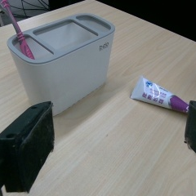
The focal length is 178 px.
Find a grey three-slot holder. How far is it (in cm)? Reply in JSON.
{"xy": [64, 66], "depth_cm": 23.2}
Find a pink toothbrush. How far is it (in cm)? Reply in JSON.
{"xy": [25, 47], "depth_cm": 23.6}
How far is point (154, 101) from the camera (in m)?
0.32
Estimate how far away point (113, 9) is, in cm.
61.2
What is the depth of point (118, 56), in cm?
42.3
